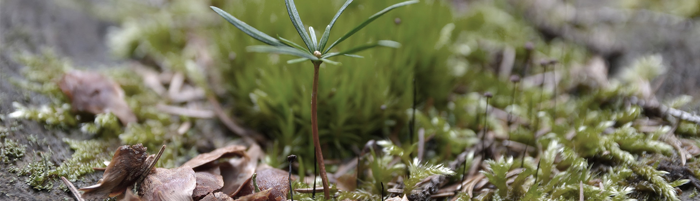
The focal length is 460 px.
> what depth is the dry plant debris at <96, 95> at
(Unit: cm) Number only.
10.8
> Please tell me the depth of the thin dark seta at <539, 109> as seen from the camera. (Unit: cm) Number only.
11.6
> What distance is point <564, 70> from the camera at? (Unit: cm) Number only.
13.6
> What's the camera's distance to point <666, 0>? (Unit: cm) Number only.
15.7
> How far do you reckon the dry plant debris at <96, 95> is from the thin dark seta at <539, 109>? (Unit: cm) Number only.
10.7
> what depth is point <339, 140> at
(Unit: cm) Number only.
11.2
